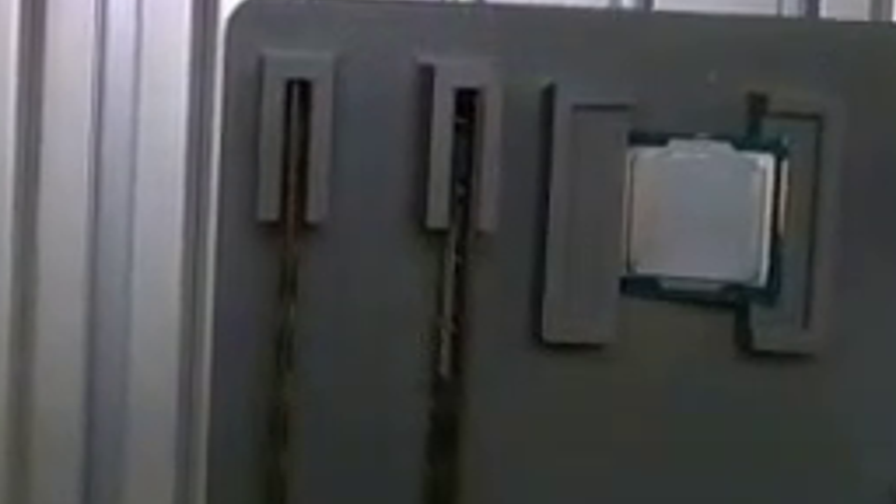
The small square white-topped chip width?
3.2 cm.
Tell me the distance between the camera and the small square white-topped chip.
30.5 cm.
